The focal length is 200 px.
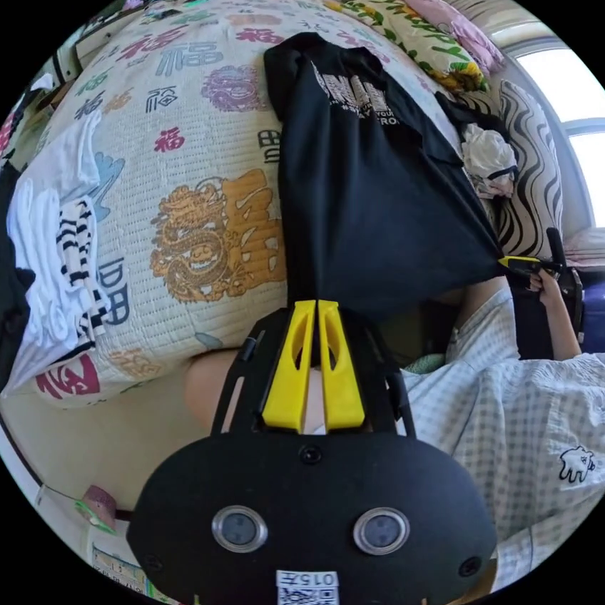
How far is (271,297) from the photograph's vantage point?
1.032 feet

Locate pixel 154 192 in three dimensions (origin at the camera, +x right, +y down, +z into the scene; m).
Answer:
(-0.249, -0.177, 0.250)

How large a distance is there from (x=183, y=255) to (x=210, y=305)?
0.290 feet

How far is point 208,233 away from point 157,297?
12.4cm

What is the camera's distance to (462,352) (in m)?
0.44

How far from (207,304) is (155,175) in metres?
0.24

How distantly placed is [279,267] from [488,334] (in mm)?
619

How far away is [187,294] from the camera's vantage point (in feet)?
0.89

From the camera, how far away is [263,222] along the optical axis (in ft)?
1.02

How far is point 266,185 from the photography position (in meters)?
0.31

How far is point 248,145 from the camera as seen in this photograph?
0.29 metres

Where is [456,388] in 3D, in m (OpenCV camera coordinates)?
(0.330, 0.190, 0.331)

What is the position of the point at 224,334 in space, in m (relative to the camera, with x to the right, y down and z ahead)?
(-0.120, 0.050, 0.294)

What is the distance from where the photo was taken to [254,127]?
28.7 cm

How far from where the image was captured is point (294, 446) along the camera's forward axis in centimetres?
4.9

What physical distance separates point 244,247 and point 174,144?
245 millimetres

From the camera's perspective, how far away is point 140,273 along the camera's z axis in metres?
0.25

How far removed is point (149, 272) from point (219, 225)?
0.13m
